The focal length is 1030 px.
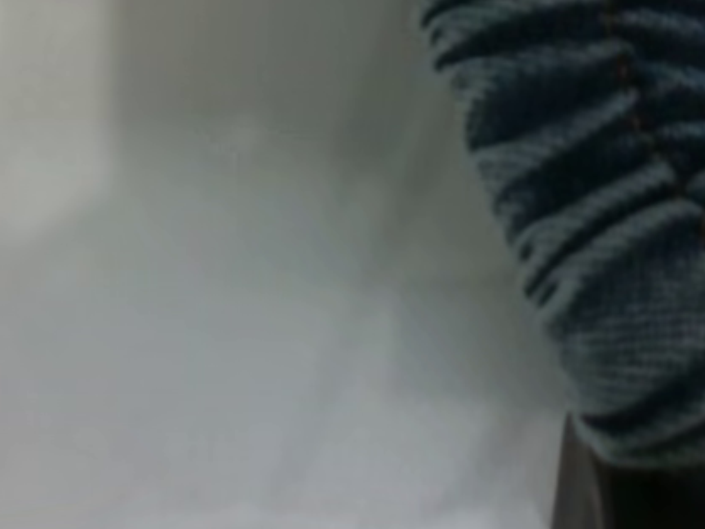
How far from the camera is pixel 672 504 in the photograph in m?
0.106

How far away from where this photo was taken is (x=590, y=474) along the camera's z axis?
111 mm

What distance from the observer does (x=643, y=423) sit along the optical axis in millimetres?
116

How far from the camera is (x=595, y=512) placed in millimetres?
105
